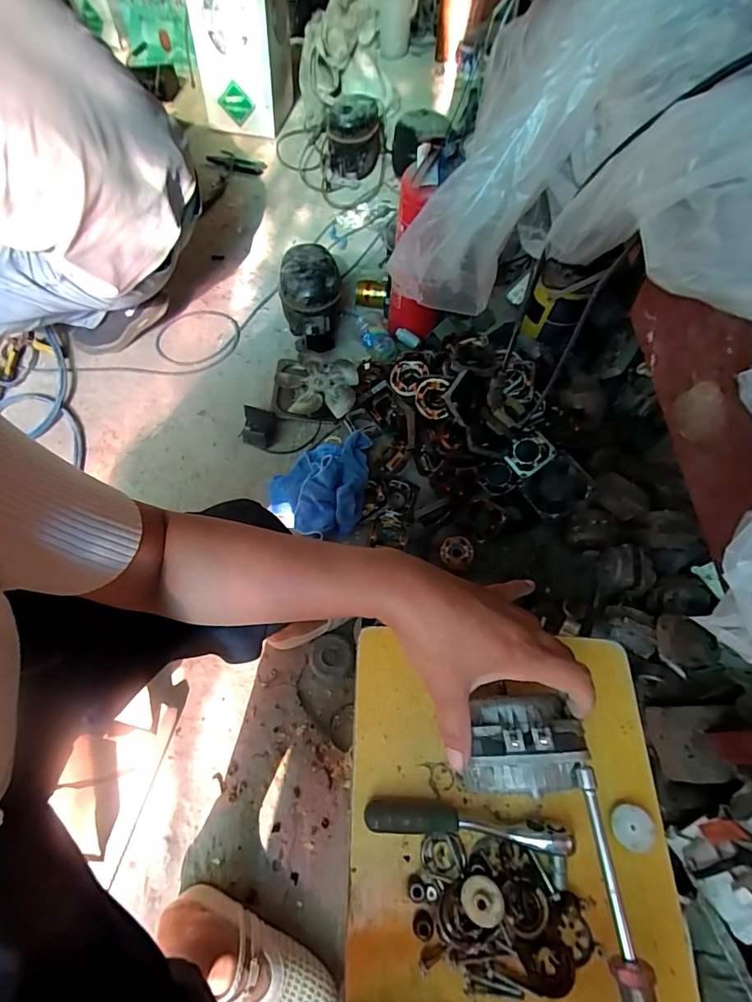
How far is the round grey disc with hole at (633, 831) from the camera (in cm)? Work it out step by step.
Edges: (633, 804), (633, 853)
Real span across the view ~ 3.6 cm
Span in the image = 853 - 804 = 49 px
Focal length ~ 460 px
Depth = focal length * real span / span in the image = 460 * 3.6 / 49 = 33.8 cm
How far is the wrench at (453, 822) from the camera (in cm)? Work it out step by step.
Edges: (364, 811), (571, 838)
Real span across the view ~ 15.9 cm
Span in the image = sqrt((571 - 364)**2 + (838 - 811)**2) = 209 px
Depth = focal length * real span / span in the image = 460 * 15.9 / 209 = 35.0 cm
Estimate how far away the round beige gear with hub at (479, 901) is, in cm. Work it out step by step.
Edges: (483, 875), (483, 928)
Real span across the view ~ 3.8 cm
Span in the image = 928 - 875 = 53 px
Depth = focal length * real span / span in the image = 460 * 3.8 / 53 = 33.0 cm
